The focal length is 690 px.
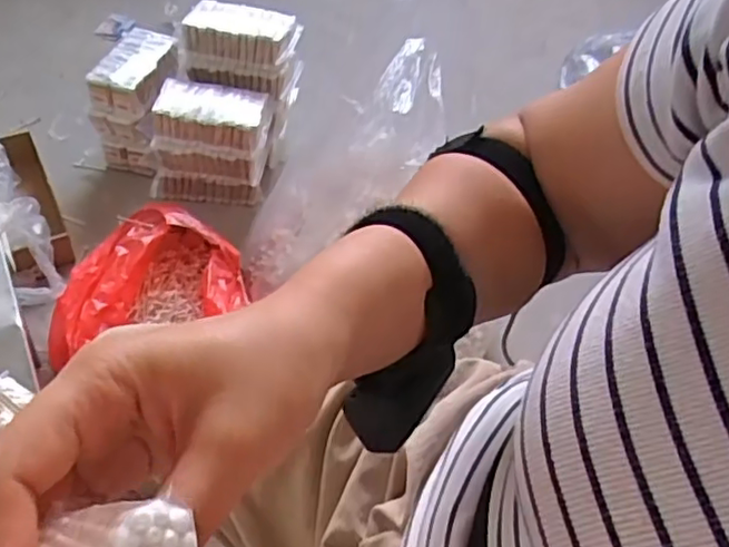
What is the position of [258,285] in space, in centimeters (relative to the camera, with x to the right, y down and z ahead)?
(-18.7, 2.0, 118.1)

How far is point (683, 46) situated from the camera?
0.842 ft

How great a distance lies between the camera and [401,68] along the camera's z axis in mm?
1045

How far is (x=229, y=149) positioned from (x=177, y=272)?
9.85 inches

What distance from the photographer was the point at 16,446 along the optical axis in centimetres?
17.6

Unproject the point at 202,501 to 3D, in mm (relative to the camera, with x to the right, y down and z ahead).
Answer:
(-48, 66, 198)

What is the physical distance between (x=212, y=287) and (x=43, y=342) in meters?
0.31

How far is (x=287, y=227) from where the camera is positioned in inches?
48.34

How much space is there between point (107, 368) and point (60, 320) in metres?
0.99

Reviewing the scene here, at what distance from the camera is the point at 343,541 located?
48.9 cm

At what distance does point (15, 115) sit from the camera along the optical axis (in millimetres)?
1449

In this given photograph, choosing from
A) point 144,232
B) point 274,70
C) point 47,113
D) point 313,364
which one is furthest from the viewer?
point 47,113

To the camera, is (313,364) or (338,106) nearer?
(313,364)

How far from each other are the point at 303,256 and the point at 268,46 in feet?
1.49

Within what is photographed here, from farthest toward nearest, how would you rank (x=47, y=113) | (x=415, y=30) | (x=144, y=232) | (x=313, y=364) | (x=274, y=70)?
(x=415, y=30), (x=47, y=113), (x=274, y=70), (x=144, y=232), (x=313, y=364)

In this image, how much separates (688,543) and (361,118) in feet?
2.93

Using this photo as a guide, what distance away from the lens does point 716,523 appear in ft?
0.66

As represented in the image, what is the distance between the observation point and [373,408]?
32.8 cm

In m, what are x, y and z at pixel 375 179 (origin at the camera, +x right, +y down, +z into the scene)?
(0.014, -0.147, 1.071)

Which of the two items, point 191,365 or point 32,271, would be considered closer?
point 191,365

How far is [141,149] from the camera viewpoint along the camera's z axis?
52.52 inches

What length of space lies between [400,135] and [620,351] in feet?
2.70

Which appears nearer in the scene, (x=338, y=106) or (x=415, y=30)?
(x=338, y=106)
